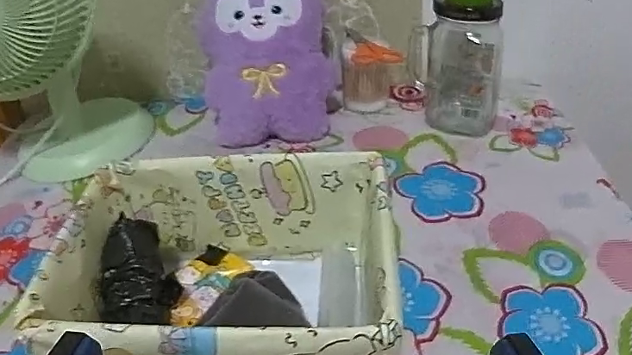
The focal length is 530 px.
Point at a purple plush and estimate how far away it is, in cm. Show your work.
Position in the image: (272, 80)
Endpoints: (204, 52), (321, 38)
Span in the image = √((321 − 204)² + (52 − 38)²) = 118 px
Physical span ≈ 12.5 cm
Depth = focal length × physical span ÷ span in the image = 530 × 12.5 ÷ 118 = 56.1 cm
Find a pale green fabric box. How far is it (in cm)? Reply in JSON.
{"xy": [266, 205], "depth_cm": 36.4}
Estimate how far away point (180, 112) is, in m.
0.646
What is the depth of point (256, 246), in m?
0.381
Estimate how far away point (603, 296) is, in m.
0.340
